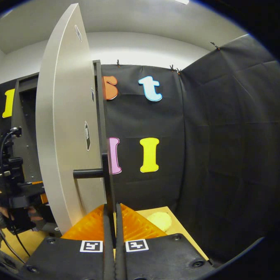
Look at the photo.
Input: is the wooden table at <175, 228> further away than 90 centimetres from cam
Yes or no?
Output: No.
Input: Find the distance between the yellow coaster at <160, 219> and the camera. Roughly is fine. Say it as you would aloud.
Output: Fifty centimetres.
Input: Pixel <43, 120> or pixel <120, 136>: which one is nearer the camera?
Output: Pixel <43, 120>.
